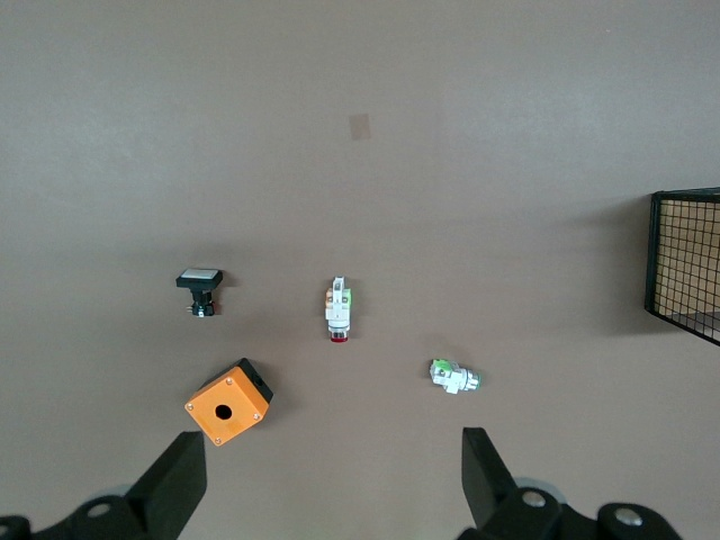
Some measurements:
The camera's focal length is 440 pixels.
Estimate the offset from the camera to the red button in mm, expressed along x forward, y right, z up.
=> (550, -29, -48)
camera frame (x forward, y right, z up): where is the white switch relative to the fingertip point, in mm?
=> (401, 127, -71)
